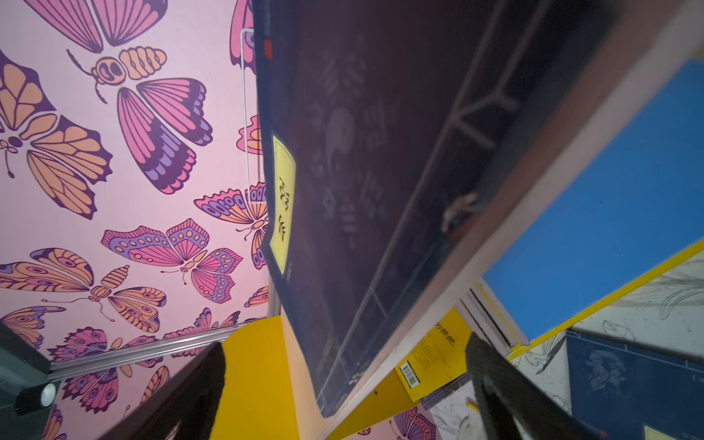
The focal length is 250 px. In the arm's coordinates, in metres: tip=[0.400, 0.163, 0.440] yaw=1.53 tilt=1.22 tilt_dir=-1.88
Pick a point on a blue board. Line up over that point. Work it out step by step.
Blue board: pixel (627, 216)
Where the gripper would land: (386, 345)
Error right in the picture ≈ -0.039 m (measured parallel to the ground, though from here the point appears right of the landing spot)
Error up in the picture ≈ 0.023 m
Picture right, in the arm's axes = (cos(yaw), sin(yaw)) = (cos(1.53), sin(1.53)) = (0.041, 0.999)
Picture up, in the arm's axes = (-sin(yaw), cos(yaw)) = (-0.999, 0.041)
Move = error right * picture right + error up * picture up = -0.039 * (0.041, 0.999) + 0.023 * (-0.999, 0.041) = (-0.025, -0.038) m
New position = tip + move = (0.400, 0.163) + (-0.025, -0.038) = (0.375, 0.125) m
Length of the move = sqrt((-0.025)^2 + (-0.038)^2) = 0.045 m
Lined up before moving (within 0.02 m)? 0.045 >= 0.02, so no
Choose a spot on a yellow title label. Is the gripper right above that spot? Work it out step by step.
Yellow title label: pixel (284, 164)
Where the gripper would land: (386, 345)
Error right in the picture ≈ -0.066 m
Error up in the picture ≈ 0.066 m
Picture right, in the arm's axes = (cos(yaw), sin(yaw)) = (cos(1.53), sin(1.53)) = (0.041, 0.999)
Picture up, in the arm's axes = (-sin(yaw), cos(yaw)) = (-0.999, 0.041)
Move = error right * picture right + error up * picture up = -0.066 * (0.041, 0.999) + 0.066 * (-0.999, 0.041) = (-0.069, -0.063) m
New position = tip + move = (0.400, 0.163) + (-0.069, -0.063) = (0.331, 0.100) m
Length of the move = sqrt((-0.069)^2 + (-0.063)^2) = 0.093 m
Lined up (within 0.02 m)? 0.093 >= 0.02, so no
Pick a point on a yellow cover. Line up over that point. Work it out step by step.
Yellow cover: pixel (436, 361)
Where the gripper would land: (386, 345)
Error right in the picture ≈ -0.169 m (measured parallel to the ground, though from here the point appears right of the landing spot)
Error up in the picture ≈ -0.202 m
Picture right, in the arm's axes = (cos(yaw), sin(yaw)) = (cos(1.53), sin(1.53)) = (0.041, 0.999)
Picture up, in the arm's axes = (-sin(yaw), cos(yaw)) = (-0.999, 0.041)
Move = error right * picture right + error up * picture up = -0.169 * (0.041, 0.999) + (-0.202) * (-0.999, 0.041) = (0.195, -0.177) m
New position = tip + move = (0.400, 0.163) + (0.195, -0.177) = (0.595, -0.014) m
Length of the move = sqrt(0.195^2 + (-0.177)^2) = 0.263 m
Lined up before moving (within 0.02 m)? 0.263 >= 0.02, so no
